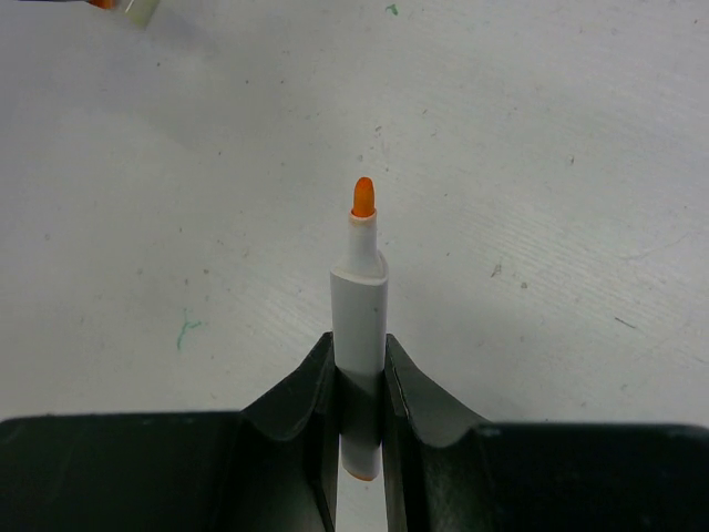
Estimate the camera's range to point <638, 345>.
0.202 m
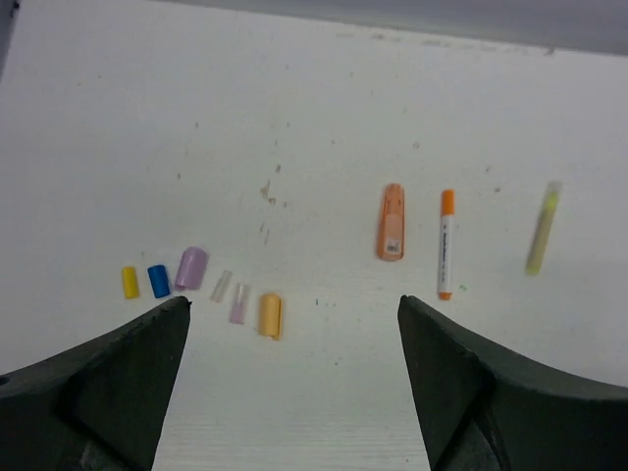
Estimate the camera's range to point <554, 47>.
0.502 m
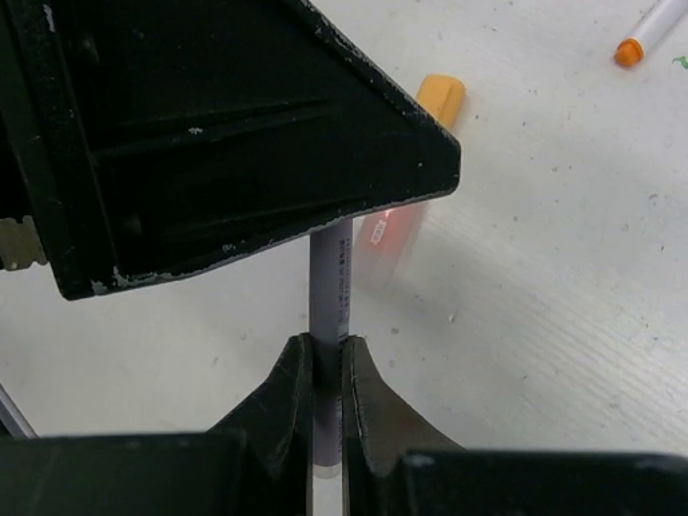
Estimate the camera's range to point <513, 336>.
0.245 m
